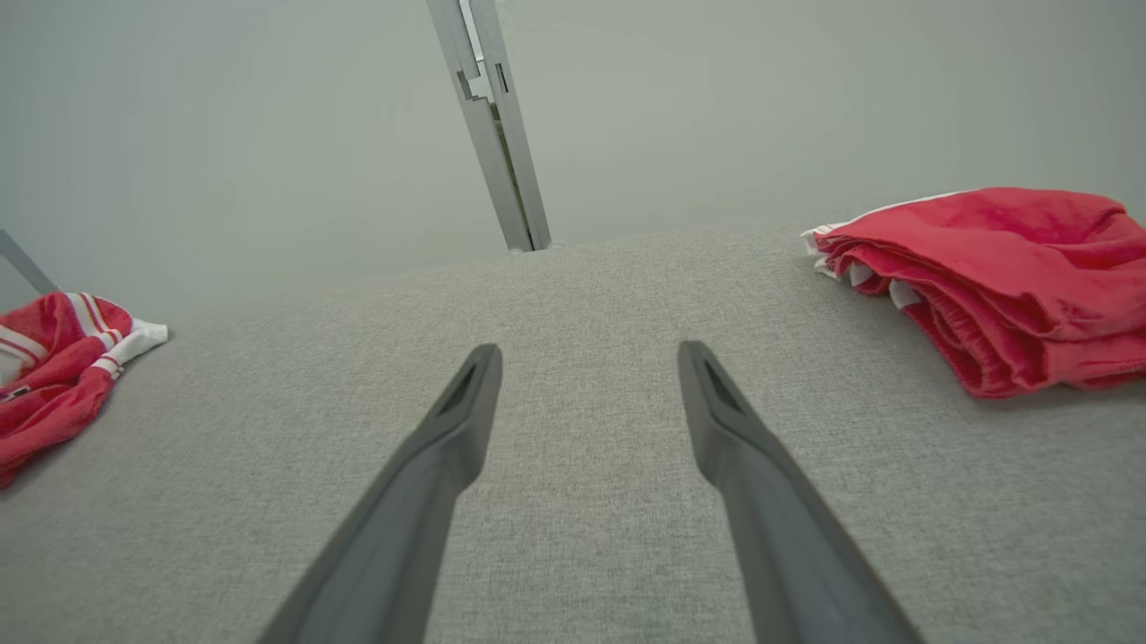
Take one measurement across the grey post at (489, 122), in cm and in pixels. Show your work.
Physical span ≈ 8.0 cm
Edges: (467, 129), (521, 114)
Span in pixels = √((521 - 467)² + (129 - 114)²) = 56 px
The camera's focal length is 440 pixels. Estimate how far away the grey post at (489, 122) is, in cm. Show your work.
Distance = focal length × physical span / span in pixels = 440 × 8.0 / 56 = 62.9 cm
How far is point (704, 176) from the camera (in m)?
0.637
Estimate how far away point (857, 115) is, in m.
0.571
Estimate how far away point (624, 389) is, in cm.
23.1
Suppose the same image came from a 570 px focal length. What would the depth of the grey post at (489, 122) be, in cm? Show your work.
Distance = focal length × physical span / span in pixels = 570 × 8.0 / 56 = 81.4 cm
